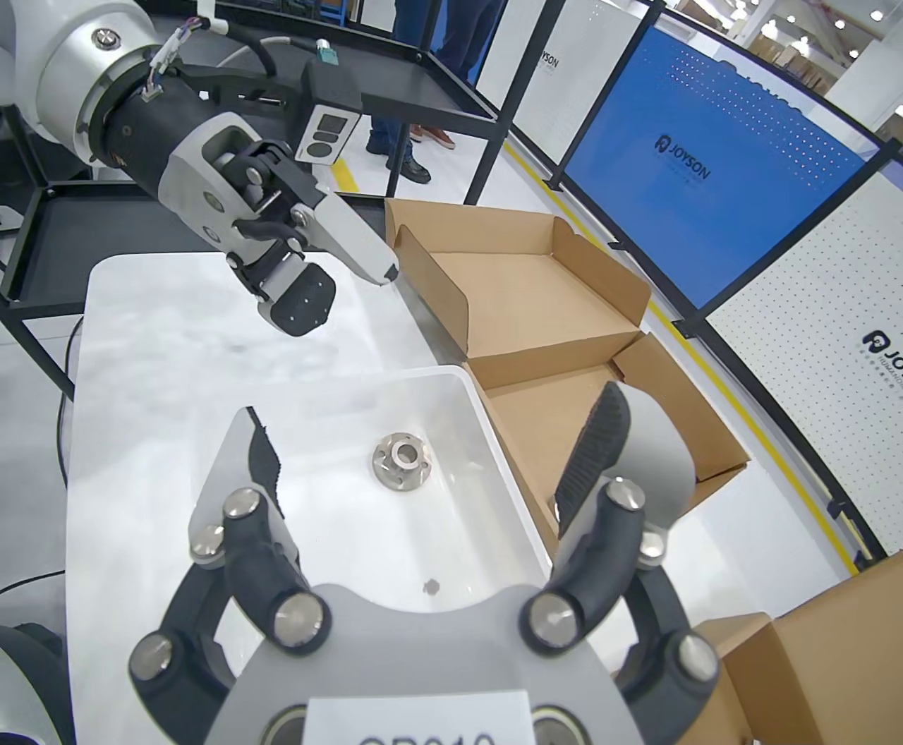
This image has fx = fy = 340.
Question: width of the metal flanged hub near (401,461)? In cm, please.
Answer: Maybe 5.1 cm.

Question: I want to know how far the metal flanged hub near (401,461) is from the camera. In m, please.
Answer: 0.317 m or so.

